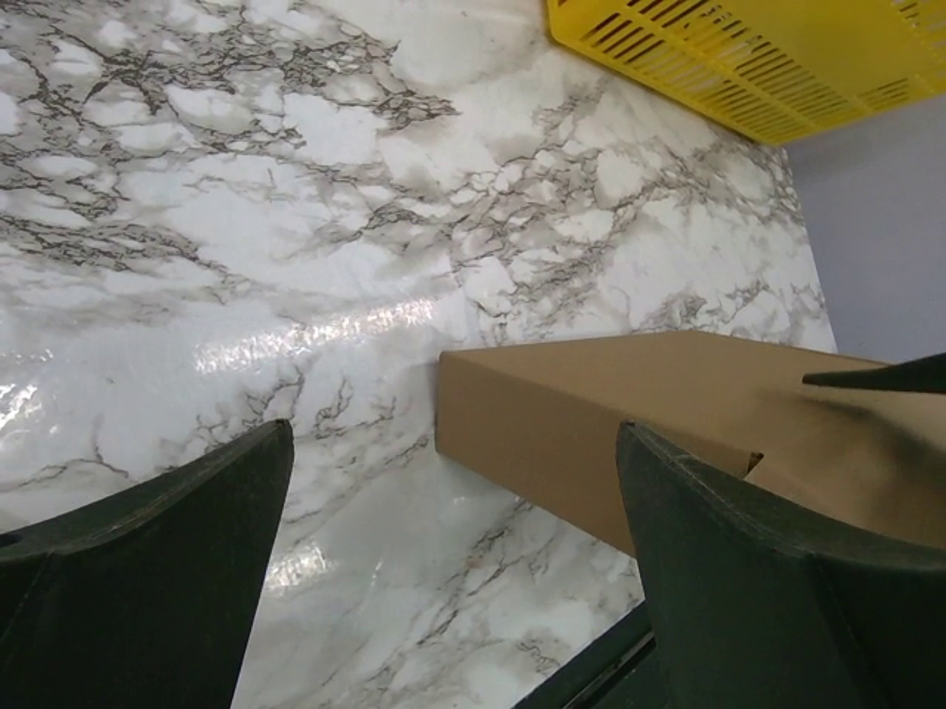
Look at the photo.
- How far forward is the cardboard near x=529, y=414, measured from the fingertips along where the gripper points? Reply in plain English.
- Ignoring sideways offset, the cardboard is ahead of the fingertips along the gripper's axis by 7.5 centimeters.
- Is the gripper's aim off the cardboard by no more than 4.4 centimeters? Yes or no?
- No.
